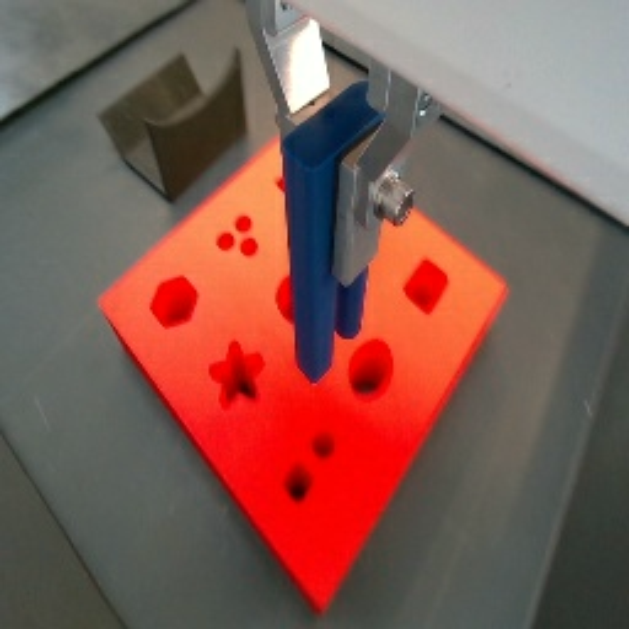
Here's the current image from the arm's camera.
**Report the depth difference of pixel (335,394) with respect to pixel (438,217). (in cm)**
-13.8 cm

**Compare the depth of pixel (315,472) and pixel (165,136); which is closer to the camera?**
Pixel (315,472)

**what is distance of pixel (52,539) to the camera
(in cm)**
25.8 cm

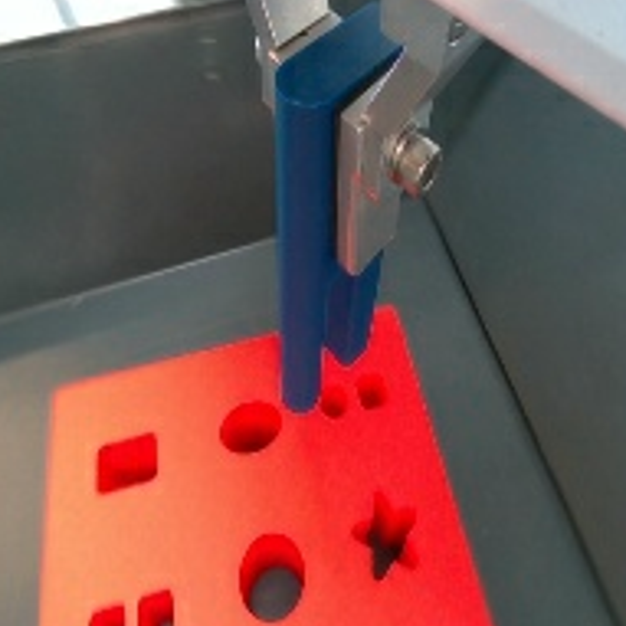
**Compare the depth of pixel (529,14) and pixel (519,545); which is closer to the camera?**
Pixel (529,14)

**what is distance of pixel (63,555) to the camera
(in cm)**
27.8 cm

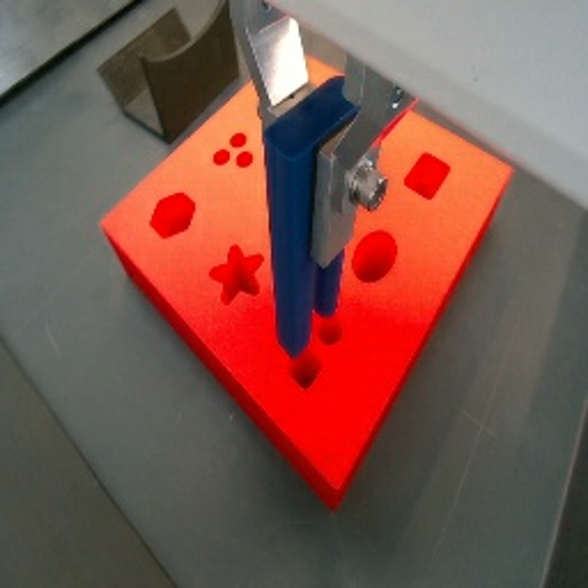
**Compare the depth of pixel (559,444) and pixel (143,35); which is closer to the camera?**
Pixel (559,444)

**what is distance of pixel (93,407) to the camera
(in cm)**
26.7 cm

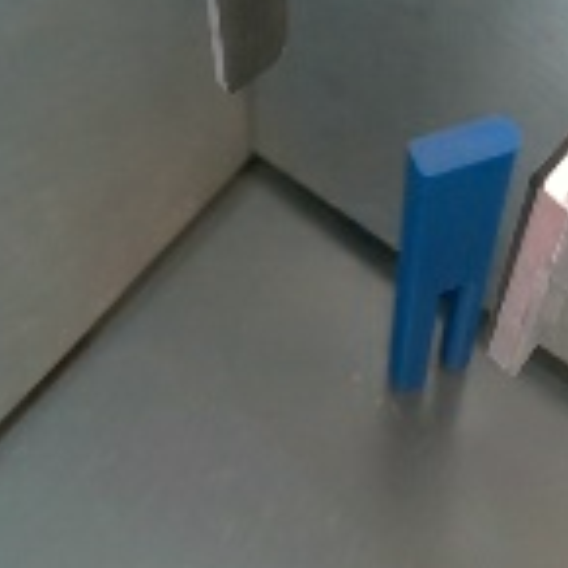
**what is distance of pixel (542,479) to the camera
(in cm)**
25.1 cm

